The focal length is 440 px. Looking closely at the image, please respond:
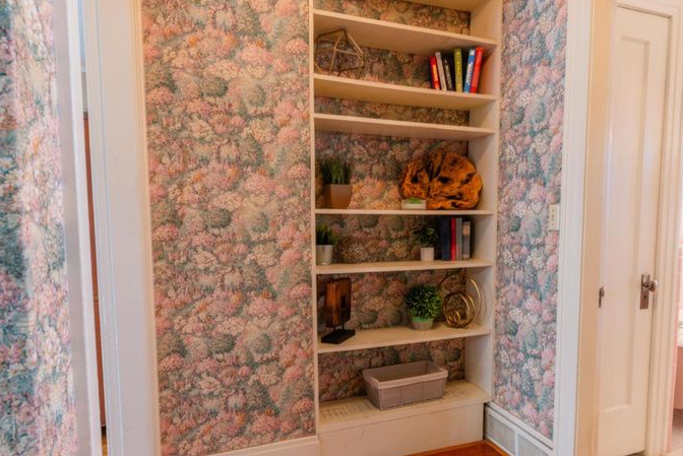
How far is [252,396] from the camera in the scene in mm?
1983

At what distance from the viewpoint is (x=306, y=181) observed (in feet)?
6.74

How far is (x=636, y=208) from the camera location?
2014mm

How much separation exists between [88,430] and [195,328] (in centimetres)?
120

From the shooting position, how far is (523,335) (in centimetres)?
208

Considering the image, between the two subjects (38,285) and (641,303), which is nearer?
(38,285)

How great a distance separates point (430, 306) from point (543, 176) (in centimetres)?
90

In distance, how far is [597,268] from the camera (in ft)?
5.72

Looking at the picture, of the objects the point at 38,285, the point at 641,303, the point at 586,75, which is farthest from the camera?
the point at 641,303

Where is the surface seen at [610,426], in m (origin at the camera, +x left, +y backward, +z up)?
(-1.37, -2.01, -1.01)

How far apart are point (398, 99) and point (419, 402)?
163 cm

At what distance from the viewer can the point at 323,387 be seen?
93.1 inches

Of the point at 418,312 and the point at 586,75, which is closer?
the point at 586,75

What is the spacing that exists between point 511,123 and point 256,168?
1.31m

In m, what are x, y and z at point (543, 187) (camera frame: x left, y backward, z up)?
(-0.95, -1.97, 0.19)

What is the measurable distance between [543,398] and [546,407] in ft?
0.14

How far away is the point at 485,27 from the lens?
8.03 ft

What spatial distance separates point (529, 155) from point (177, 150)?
1.59 meters

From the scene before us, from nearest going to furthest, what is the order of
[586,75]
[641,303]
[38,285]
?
[38,285]
[586,75]
[641,303]

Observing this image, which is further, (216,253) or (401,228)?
(401,228)

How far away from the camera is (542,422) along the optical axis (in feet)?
6.32

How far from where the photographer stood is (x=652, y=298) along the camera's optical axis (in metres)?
2.05

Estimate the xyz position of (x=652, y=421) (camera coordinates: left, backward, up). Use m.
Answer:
(-1.65, -2.07, -1.03)
